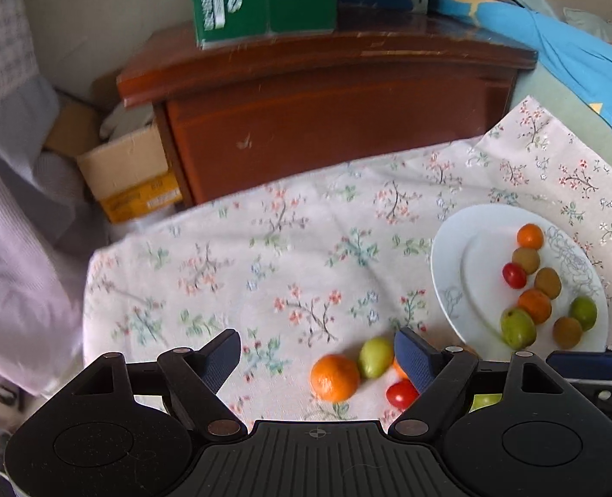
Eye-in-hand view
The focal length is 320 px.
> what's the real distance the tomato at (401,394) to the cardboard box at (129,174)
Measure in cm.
40.7 cm
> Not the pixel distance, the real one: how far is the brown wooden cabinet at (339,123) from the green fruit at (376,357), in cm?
22.8 cm
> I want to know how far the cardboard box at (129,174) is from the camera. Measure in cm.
37.9 cm
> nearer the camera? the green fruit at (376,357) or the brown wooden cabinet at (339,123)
the green fruit
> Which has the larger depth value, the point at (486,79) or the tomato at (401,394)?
the point at (486,79)
